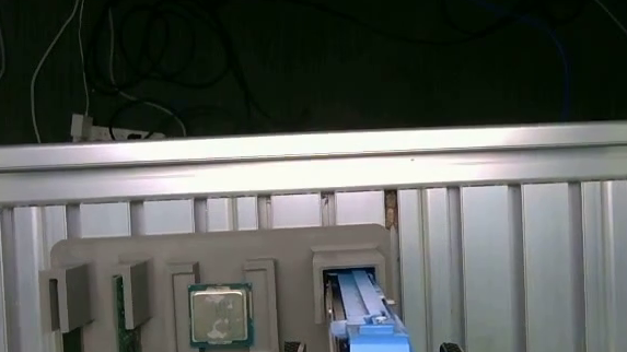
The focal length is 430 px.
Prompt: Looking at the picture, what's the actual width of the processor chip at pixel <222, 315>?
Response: 3.6 centimeters

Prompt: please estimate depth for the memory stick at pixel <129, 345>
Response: 24.5 centimeters

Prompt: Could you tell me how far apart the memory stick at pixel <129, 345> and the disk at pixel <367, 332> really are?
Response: 17.8 centimeters

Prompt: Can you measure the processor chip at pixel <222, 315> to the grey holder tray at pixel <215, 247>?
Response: 4.1 centimeters

